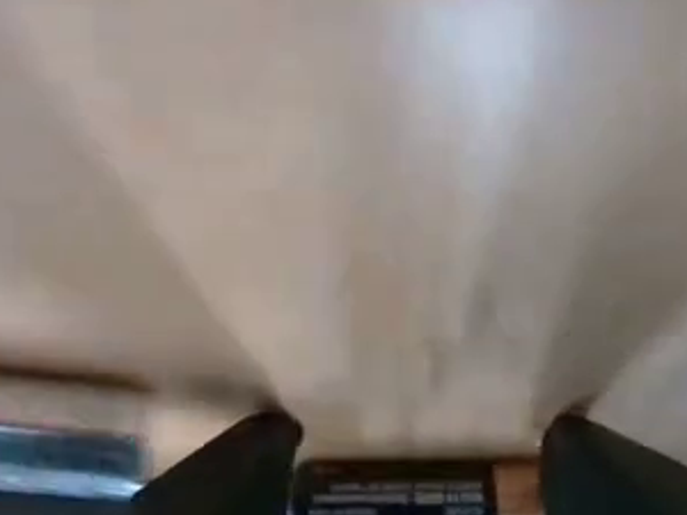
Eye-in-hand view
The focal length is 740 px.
<question>In terms of depth, which comes first from the camera: the spot at pixel (612, 202) or the spot at pixel (463, 497)?</question>
<answer>the spot at pixel (612, 202)</answer>
<question>If I'm looking through this camera, how far away is the spot at pixel (349, 481)? No need to be exact.</question>
<answer>105mm</answer>
<question>Which is farther away in this picture, the spot at pixel (411, 188) or the spot at pixel (111, 440)?</question>
<answer>the spot at pixel (111, 440)</answer>
<question>is the spot at pixel (262, 488) closer than 40mm to the camera
True or false?</question>
<answer>false</answer>
<question>How far apart, point to point, are the spot at pixel (463, 497) and the spot at pixel (411, 188)? No need to be exact.</question>
<answer>58mm</answer>
<question>what depth is the spot at pixel (374, 170) at
No need to be exact.</question>
<answer>62mm</answer>
<question>How distant is the spot at pixel (374, 170) from the spot at pixel (349, 481)? No need to be exact.</question>
<answer>58mm</answer>
